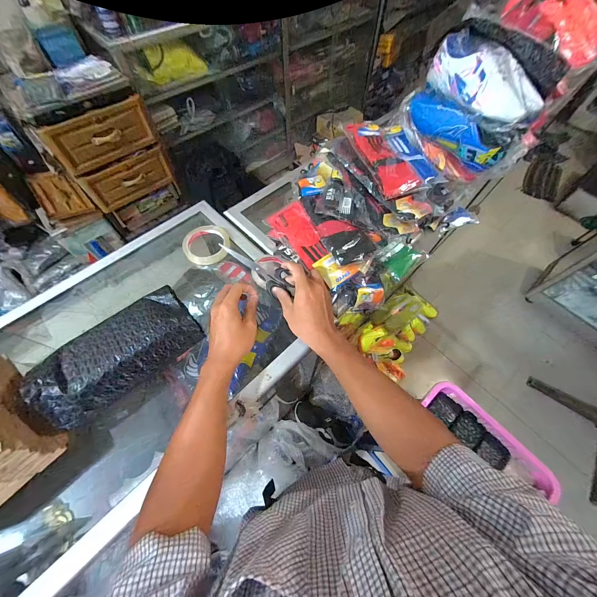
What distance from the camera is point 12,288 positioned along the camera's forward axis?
143.0cm

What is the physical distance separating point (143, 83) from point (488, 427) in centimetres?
203.3

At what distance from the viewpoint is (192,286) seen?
2.097ft

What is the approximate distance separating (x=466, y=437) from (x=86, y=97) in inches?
73.49

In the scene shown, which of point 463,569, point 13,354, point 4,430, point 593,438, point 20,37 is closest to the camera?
point 463,569

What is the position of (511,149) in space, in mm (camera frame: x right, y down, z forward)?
(500, -349, 611)

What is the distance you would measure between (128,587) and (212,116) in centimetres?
194.2

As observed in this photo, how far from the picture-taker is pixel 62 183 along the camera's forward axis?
54.88 inches

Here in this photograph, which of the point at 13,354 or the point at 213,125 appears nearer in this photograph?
the point at 13,354

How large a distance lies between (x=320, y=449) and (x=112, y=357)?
90.0cm

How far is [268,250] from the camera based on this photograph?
58.5cm

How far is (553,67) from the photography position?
0.695 m

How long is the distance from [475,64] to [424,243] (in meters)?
1.055

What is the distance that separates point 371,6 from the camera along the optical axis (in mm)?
1841

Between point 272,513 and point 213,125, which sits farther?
point 213,125

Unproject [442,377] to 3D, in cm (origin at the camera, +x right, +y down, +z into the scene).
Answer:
(81.0, 44.2, 146.5)

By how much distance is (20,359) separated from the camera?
1.725ft

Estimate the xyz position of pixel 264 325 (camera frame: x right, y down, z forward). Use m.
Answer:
(-0.072, 0.057, 0.546)

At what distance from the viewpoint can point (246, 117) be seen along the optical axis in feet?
5.633

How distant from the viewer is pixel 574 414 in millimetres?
1389

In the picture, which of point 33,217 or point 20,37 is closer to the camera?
point 20,37

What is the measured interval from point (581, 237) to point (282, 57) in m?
2.483

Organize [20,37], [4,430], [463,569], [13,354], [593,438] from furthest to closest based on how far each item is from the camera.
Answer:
1. [593,438]
2. [20,37]
3. [13,354]
4. [4,430]
5. [463,569]
